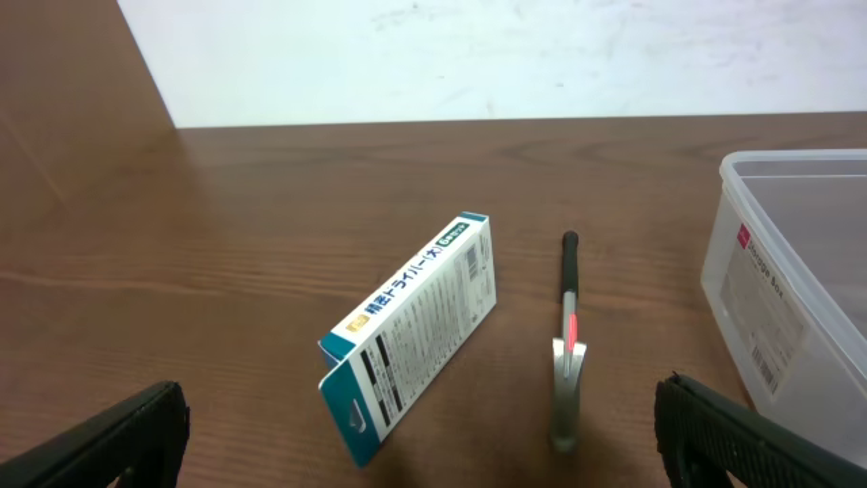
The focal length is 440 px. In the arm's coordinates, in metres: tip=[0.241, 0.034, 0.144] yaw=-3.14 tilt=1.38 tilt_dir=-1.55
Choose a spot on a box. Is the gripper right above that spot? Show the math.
Box: at (389, 346)
Going straight down, the gripper lands: below the picture
Error right in the picture ≈ -0.032 m
Error up in the picture ≈ 0.096 m
Picture right, in the arm's axes = (cos(yaw), sin(yaw)) = (cos(-3.14), sin(-3.14)) = (-1.000, -0.002)
Picture up, in the arm's axes = (-sin(yaw), cos(yaw)) = (0.002, -1.000)
Move = error right × picture right + error up × picture up = -0.032 × (-1.000, -0.002) + 0.096 × (0.002, -1.000) = (0.032, -0.096) m
Goal = tip + move = (0.241, 0.034) + (0.032, -0.096) = (0.273, -0.062) m
Length of the move = √(0.032² + (-0.096)²) = 0.101 m
Lined up (within 0.02 m)? 0.101 ≥ 0.02, so no
